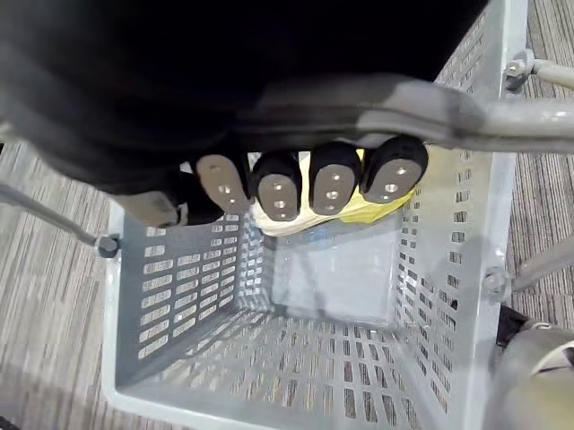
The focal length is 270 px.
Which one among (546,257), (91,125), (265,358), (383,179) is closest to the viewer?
(91,125)

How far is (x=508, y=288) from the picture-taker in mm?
128

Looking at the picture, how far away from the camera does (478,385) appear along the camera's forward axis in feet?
0.440

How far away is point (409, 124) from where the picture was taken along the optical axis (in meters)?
0.068

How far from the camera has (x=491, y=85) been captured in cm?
15.3

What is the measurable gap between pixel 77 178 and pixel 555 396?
0.197m

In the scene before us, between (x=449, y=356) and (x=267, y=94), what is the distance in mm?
186

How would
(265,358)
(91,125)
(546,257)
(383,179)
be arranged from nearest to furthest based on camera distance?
(91,125)
(383,179)
(546,257)
(265,358)

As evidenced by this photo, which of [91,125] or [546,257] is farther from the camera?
[546,257]

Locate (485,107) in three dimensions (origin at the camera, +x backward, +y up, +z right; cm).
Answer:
(-6.5, 2.8, 4.9)

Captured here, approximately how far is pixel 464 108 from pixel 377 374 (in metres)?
0.245

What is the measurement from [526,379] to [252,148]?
0.168 metres

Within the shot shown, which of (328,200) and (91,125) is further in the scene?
(328,200)

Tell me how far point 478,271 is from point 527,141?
0.095m

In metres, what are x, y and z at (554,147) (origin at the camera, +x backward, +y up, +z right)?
(-0.068, 0.020, 0.070)

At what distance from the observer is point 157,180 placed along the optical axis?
77mm

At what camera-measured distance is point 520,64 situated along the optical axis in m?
0.131

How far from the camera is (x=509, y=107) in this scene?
0.065 meters

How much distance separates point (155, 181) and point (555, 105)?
0.104m

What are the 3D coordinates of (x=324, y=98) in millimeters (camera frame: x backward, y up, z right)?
(-64, 30, 10)

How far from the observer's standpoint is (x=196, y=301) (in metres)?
0.304

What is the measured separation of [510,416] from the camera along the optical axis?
0.405 feet

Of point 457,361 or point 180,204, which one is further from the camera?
point 457,361
